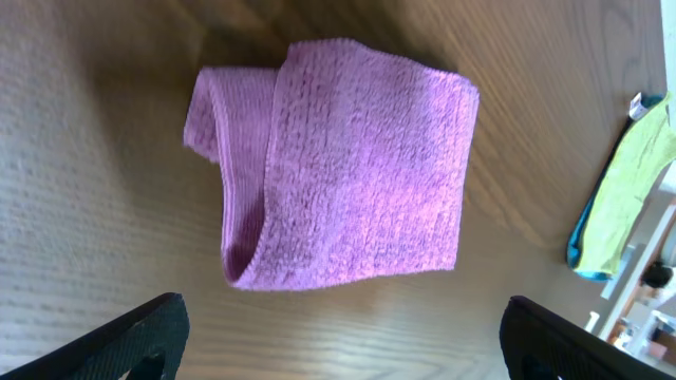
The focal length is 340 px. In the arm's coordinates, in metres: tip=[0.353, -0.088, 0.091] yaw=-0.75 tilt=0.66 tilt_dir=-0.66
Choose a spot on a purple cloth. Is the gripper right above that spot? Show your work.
Purple cloth: at (334, 133)
Spot straight below the gripper: (227, 208)
Offset right in the image ~ 0.043 m
Offset up in the image ~ 0.033 m
Image right, in the arm's axes = (cos(yaw), sin(yaw)) = (cos(-0.75), sin(-0.75)) = (0.732, -0.682)
Image up, in the arm's axes = (-sin(yaw), cos(yaw)) = (0.682, 0.732)
Move = offset right * image right + offset up * image up = 0.043 * (0.732, -0.682) + 0.033 * (0.682, 0.732) = (0.054, -0.005) m
New position = tip + move = (0.353, -0.088) + (0.054, -0.005) = (0.407, -0.093) m
Length of the move = sqrt(0.054**2 + (-0.005)**2) = 0.054 m
Lined up (within 0.02 m)? 0.054 >= 0.02, so no
